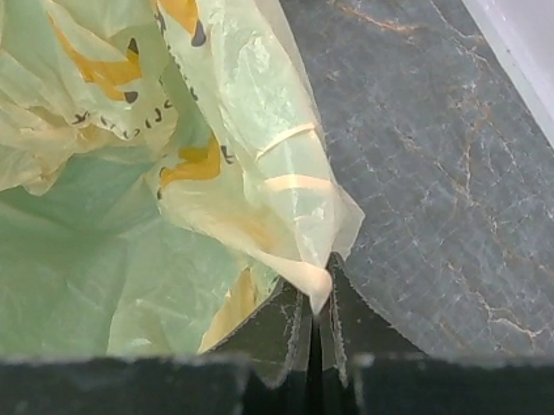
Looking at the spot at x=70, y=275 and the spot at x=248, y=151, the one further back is the spot at x=70, y=275.
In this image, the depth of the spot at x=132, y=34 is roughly 17.3 cm.
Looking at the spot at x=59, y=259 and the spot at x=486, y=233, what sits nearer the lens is the spot at x=59, y=259.
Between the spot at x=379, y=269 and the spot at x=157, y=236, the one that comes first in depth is the spot at x=157, y=236.
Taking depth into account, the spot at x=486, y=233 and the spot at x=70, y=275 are 31.1 cm apart.
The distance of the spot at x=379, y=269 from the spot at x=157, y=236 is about 18.9 cm.
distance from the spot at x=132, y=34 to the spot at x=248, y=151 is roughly 8.3 cm
